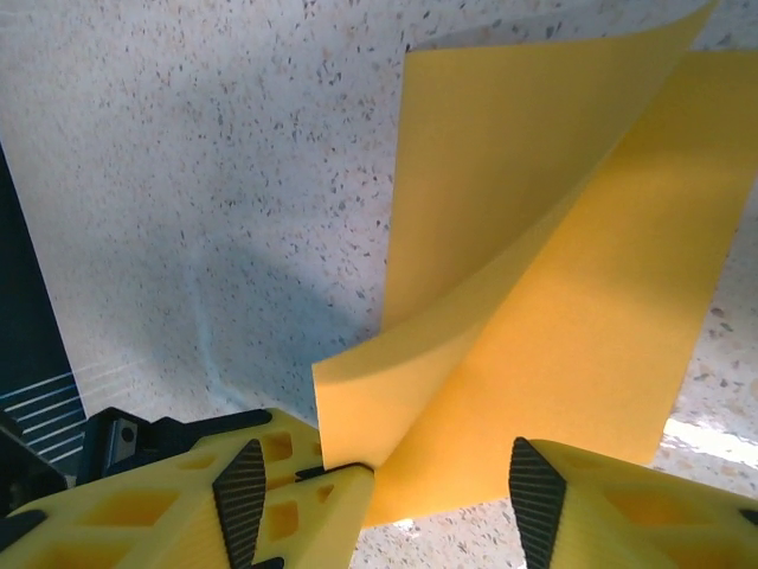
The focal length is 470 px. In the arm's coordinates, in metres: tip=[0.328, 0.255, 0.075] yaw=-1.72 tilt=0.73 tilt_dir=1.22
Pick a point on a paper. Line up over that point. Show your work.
Paper: pixel (566, 350)
Going straight down, the gripper lands at: (527, 353)
Error right in the image ≈ 0.012 m
Error up in the image ≈ 0.004 m
Image right, in the arm's axes = (cos(yaw), sin(yaw)) = (cos(-1.72), sin(-1.72)) = (-0.149, -0.989)
Image up, in the arm's axes = (-sin(yaw), cos(yaw)) = (0.989, -0.149)
Move = error right · image right + error up · image up = 0.012 · (-0.149, -0.989) + 0.004 · (0.989, -0.149) = (0.002, -0.012) m
Goal = tip + move = (0.328, 0.255) + (0.002, -0.012) = (0.330, 0.243) m
Length of the move = √(0.002² + (-0.012)²) = 0.012 m
Lined up before moving (within 0.02 m)? 0.012 < 0.02, so yes
